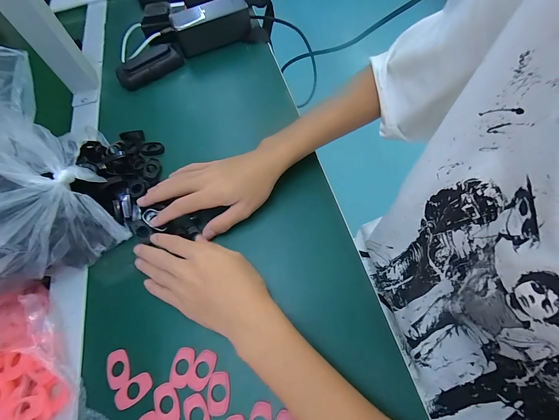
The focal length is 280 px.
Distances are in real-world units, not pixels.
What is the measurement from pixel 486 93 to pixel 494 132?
3.0 centimetres

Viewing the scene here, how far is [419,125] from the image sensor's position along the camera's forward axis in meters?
0.333

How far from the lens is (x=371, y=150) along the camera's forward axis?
546mm

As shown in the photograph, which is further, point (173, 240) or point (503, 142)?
point (173, 240)

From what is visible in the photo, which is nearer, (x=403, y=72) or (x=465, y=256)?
(x=465, y=256)

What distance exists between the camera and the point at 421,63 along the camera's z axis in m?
0.274

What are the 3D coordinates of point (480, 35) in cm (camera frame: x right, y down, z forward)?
(15.1, -13.1, 20.9)

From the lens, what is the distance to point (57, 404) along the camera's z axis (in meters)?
0.249

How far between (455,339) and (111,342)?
352 millimetres

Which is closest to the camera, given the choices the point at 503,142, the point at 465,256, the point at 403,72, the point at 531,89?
the point at 531,89

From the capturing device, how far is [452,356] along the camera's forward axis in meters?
0.304

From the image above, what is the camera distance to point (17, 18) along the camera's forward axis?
35.9 cm

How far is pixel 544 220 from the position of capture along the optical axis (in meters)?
0.171

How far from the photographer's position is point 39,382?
0.250m

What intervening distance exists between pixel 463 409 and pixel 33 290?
1.584ft

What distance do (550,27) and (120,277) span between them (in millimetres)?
405

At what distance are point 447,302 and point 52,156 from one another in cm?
44.3

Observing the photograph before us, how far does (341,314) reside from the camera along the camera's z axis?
29.7 centimetres

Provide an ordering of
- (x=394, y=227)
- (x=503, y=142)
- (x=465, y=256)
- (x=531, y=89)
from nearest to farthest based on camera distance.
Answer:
(x=531, y=89) < (x=503, y=142) < (x=465, y=256) < (x=394, y=227)

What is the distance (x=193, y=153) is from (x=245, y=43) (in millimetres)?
214

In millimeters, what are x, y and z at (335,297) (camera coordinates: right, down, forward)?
(61, 96, 306)

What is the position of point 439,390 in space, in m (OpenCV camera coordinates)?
(0.186, 0.209, 0.322)

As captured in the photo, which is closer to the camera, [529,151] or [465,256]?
[529,151]
